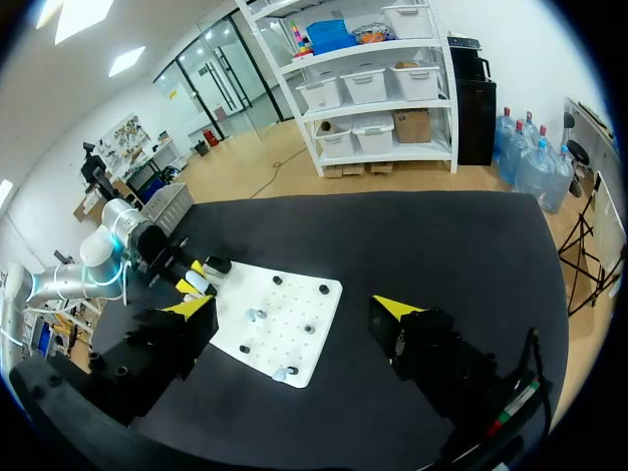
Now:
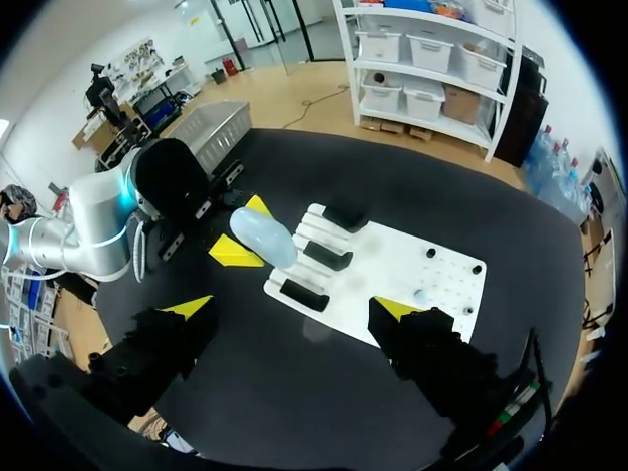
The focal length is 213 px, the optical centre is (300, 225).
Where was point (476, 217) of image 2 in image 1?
[339, 239]
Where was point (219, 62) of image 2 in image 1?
[200, 134]
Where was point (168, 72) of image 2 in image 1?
[155, 148]
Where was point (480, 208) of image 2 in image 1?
[347, 228]
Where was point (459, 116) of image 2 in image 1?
[415, 137]
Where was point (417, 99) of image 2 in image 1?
[367, 136]
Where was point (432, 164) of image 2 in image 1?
[306, 202]
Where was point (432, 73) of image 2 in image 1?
[374, 105]
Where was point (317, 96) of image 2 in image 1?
[286, 156]
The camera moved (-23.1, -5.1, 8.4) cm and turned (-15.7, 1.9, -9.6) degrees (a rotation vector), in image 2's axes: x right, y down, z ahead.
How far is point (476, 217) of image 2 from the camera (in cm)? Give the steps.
Match in image 1: (339, 239)
Lens distortion: too large to triangulate
Depth by eye ≈ 26.0 cm
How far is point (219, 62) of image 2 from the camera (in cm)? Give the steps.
Match in image 1: (200, 134)
Lens distortion: too large to triangulate
Depth by eye ≈ 320.2 cm
